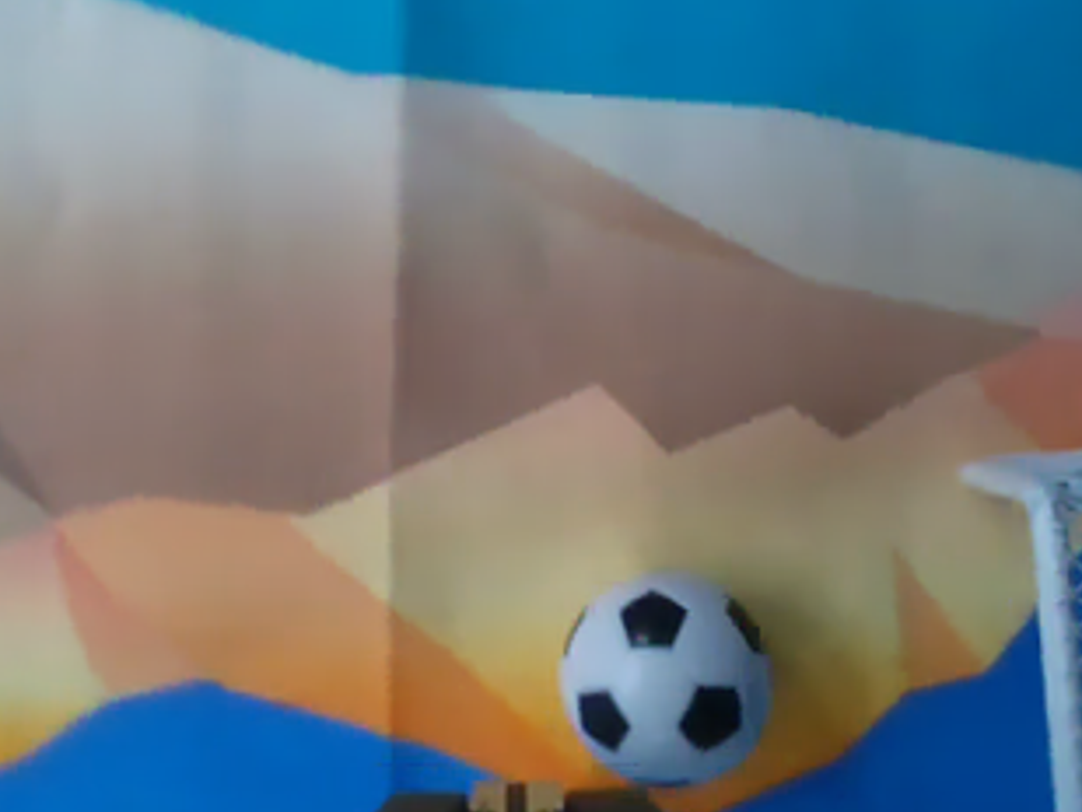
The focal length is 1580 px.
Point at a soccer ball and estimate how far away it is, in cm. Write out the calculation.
Location: (663, 666)
Edges: (665, 575), (665, 785)
Size in the image = 785 − 575 = 210 px
Real size ≈ 3.2 cm
Distance = focal length × real size / size in the image = 1580 × 3.2 / 210 = 24.1 cm
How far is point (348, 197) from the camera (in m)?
0.29
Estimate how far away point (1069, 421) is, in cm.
26.2
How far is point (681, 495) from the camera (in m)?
0.27
